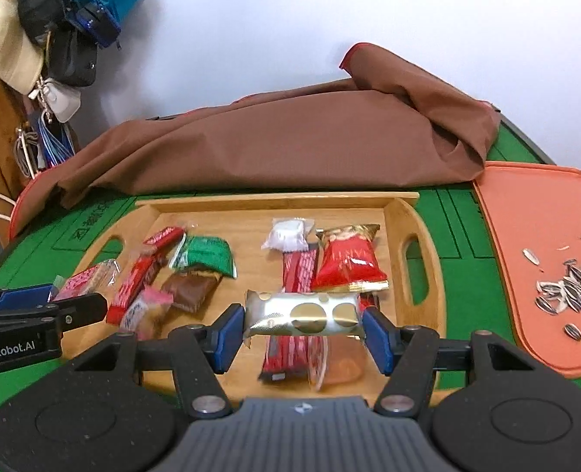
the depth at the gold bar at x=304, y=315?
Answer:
14.2 cm, roughly.
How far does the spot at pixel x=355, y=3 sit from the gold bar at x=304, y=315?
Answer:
86.8 cm
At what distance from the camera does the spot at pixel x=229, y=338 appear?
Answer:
10.7 cm from the camera.
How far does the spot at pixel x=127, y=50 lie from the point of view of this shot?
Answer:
Approximately 85.5 cm.
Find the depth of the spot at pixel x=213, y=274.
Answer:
That's 30.8 cm.
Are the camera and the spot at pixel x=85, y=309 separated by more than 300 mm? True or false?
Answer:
false
